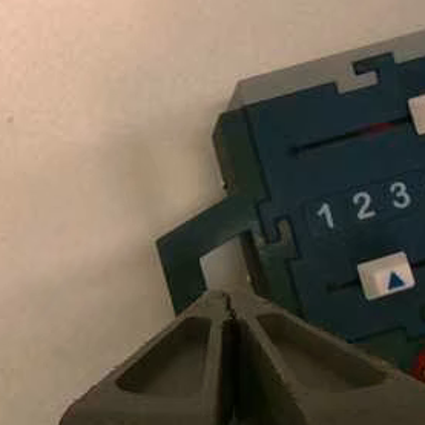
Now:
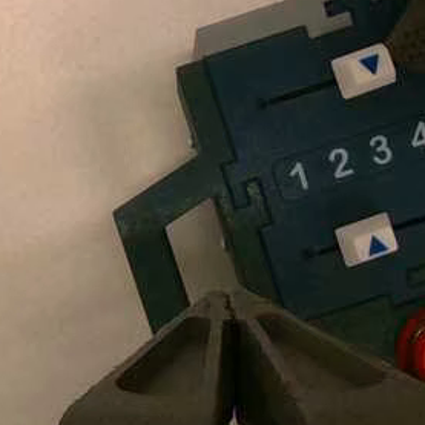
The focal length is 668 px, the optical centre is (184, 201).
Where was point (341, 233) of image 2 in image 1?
[363, 269]
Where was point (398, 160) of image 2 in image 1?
[415, 205]
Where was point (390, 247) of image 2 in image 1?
[407, 283]
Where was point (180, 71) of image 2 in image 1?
[222, 117]
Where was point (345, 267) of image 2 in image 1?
[366, 300]
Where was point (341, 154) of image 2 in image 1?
[364, 197]
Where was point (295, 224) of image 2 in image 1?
[320, 259]
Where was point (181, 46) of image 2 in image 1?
[218, 96]
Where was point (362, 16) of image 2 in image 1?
[387, 75]
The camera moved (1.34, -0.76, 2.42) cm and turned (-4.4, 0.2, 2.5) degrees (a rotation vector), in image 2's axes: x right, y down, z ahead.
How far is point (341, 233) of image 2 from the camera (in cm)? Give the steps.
Match in image 1: (363, 269)
Lens distortion: small
With the camera's turn undone = (363, 269) rotated by (4.4, -0.2, -2.5) degrees = (361, 210)
Disparity in y = 210 - 233 = -23 px
Pixels from centre = 210 - 201 = 9 px
Depth = (focal length × move down - pixels from centre × move ahead) / disparity = (668 × (-0.76) - 9 × 2.42) / (-23) = (-507.68 - 21.78) / (-23) = -529.46 / (-23) = 23.0 cm
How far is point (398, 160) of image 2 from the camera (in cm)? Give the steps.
Match in image 1: (415, 205)
Lens distortion: small
With the camera's turn undone = (415, 205) rotated by (4.4, -0.2, -2.5) degrees = (412, 144)
Disparity in y = 144 - 160 = -16 px
Pixels from centre = 144 - 201 = -57 px
Depth = (focal length × move down - pixels from centre × move ahead) / disparity = (668 × (-0.76) - (-57) × 2.42) / (-16) = (-507.68 - (-137.94)) / (-16) = -369.74 / (-16) = 23.1 cm
